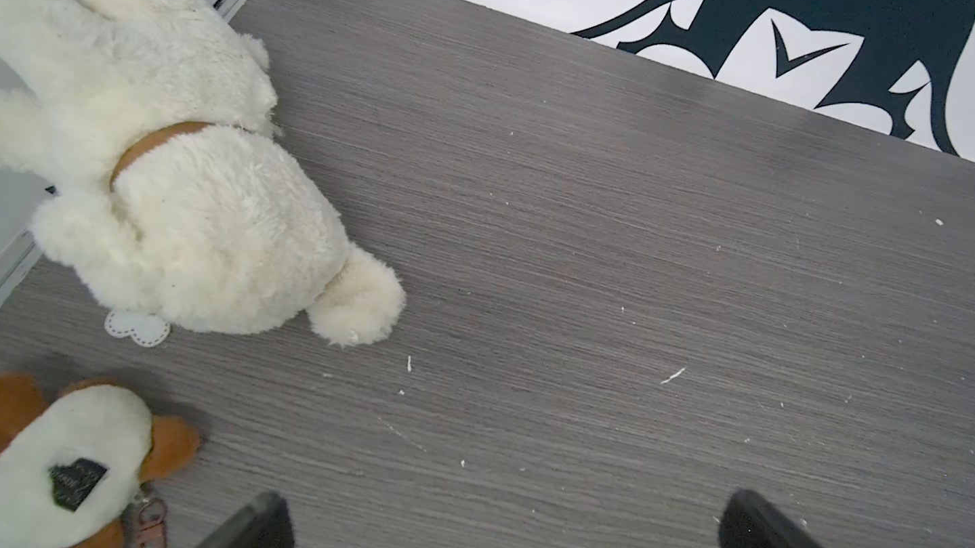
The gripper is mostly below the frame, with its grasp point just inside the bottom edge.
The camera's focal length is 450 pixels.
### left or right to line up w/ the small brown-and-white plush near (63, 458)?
left

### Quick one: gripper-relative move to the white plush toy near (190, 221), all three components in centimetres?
14.4 to the left, 0.8 up and 13.9 forward

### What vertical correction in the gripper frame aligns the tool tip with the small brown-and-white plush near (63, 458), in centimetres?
8.8 down

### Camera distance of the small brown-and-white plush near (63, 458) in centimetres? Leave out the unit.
21.7

